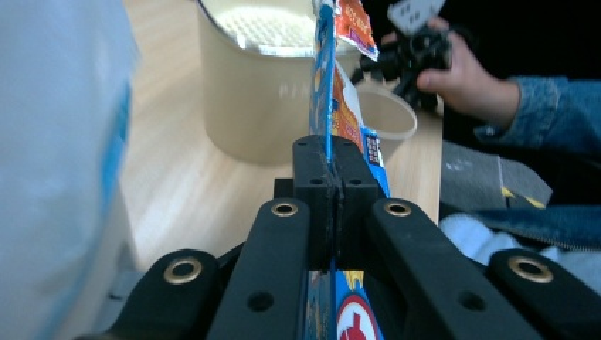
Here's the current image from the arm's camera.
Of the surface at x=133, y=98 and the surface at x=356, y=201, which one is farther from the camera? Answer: The surface at x=133, y=98
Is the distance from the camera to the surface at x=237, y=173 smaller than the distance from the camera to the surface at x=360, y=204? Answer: No
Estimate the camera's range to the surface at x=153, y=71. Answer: Approximately 15.2 inches
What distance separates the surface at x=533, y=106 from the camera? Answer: Approximately 15.4 inches
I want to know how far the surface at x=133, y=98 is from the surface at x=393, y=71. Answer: Approximately 12.8 inches
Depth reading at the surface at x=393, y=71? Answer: Approximately 16.4 inches
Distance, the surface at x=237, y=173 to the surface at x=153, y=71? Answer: Approximately 7.6 inches
